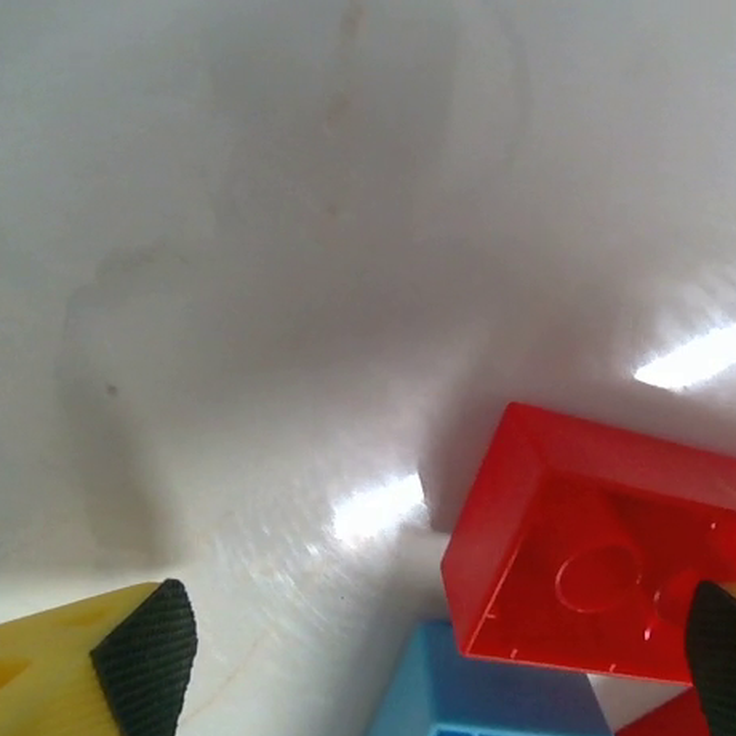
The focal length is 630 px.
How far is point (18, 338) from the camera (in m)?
0.082
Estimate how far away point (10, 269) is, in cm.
7.8
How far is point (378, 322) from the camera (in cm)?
8.8
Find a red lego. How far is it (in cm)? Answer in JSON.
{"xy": [592, 527], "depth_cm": 8.8}
